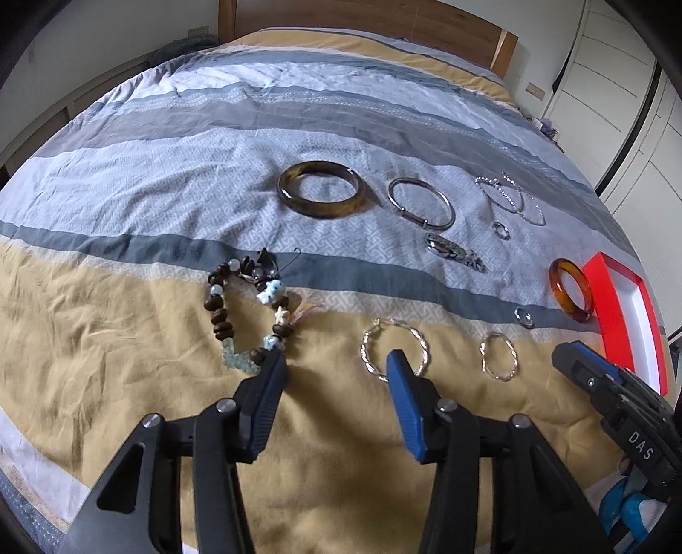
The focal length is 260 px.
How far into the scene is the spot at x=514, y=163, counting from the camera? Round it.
35 centimeters.

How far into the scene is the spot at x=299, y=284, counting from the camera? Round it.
16 centimeters.

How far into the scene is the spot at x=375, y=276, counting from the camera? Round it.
17 centimeters.

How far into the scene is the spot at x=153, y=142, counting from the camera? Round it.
25 centimeters.

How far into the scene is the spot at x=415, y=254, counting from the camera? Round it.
19 centimeters.

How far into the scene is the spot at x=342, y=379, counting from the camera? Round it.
13 centimeters.

